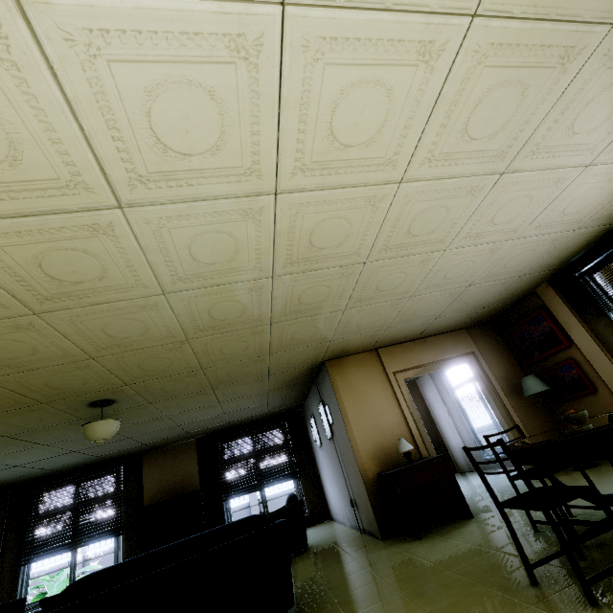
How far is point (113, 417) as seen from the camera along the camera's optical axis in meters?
5.17

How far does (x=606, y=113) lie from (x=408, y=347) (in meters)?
4.32

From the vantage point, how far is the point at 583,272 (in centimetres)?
477

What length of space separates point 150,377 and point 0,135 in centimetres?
339

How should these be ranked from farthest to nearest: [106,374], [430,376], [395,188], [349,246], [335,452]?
[430,376]
[335,452]
[106,374]
[349,246]
[395,188]

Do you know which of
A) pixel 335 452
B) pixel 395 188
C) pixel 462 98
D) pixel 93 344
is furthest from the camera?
pixel 335 452

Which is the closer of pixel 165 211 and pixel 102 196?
pixel 102 196

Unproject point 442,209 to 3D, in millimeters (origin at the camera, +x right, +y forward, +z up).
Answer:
(1257, 2842, 901)

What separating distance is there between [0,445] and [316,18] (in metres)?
6.96

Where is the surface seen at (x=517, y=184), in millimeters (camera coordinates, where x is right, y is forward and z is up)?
(1954, 2836, 1130)

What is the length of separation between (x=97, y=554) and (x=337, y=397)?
42.9 ft

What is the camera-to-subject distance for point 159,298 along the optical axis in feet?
9.22

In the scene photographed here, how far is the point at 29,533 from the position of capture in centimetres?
693

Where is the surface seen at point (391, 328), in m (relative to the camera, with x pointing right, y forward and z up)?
(1.44, 5.21, -0.37)

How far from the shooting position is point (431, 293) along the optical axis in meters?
4.43

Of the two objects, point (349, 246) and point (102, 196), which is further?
point (349, 246)

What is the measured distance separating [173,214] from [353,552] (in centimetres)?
491

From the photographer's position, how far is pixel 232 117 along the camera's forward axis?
1662 mm

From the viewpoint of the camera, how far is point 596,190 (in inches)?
130

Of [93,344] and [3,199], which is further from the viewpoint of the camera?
[93,344]

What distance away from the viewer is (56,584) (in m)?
8.52

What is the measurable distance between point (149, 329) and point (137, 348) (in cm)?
45

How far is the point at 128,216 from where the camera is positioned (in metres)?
2.01
